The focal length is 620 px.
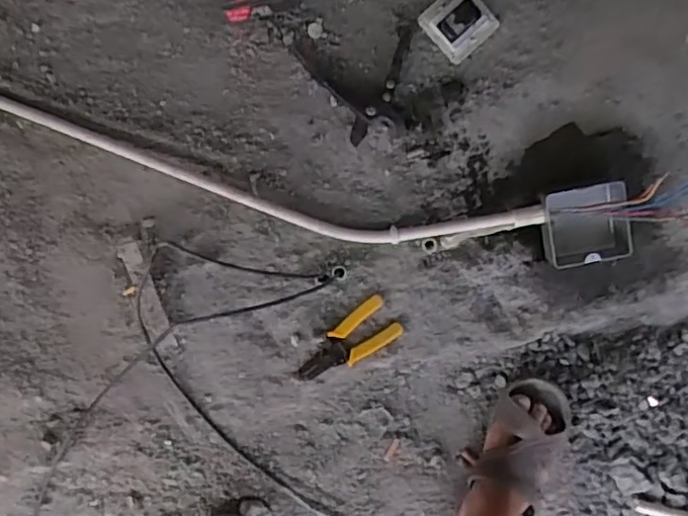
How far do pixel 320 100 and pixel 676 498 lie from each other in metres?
0.744

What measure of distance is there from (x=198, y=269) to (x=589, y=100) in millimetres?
580

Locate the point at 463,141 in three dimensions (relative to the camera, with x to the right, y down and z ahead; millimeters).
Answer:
(164, -160, 849)

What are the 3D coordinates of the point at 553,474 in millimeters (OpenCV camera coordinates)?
(306, 314, 905)

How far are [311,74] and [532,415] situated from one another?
0.550 metres

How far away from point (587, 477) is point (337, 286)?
1.490ft

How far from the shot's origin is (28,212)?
2.805ft

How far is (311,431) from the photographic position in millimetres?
887

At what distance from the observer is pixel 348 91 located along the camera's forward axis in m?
0.829

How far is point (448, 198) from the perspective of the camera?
859 millimetres

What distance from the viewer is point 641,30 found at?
0.838 meters

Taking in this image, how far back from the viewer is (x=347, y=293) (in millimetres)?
860

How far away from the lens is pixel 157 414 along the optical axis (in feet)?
2.870

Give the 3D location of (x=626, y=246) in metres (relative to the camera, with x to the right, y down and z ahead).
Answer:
(0.371, -0.015, 0.816)

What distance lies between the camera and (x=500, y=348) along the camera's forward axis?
874 mm

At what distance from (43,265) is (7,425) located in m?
0.233

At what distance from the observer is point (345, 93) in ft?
2.727

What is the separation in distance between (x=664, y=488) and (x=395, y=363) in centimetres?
41.6
